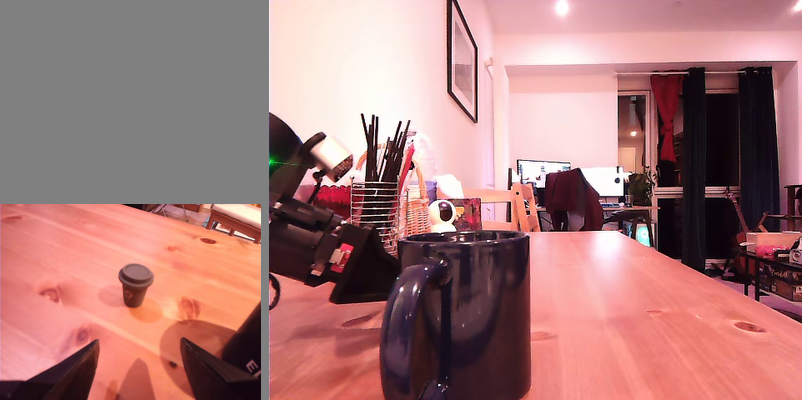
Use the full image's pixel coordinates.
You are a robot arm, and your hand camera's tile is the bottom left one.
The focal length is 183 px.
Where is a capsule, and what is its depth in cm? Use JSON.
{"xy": [135, 285], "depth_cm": 18.0}
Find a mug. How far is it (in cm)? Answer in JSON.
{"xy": [245, 347], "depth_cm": 14.1}
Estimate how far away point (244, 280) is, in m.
0.268
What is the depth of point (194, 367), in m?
0.102
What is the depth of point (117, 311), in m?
0.203
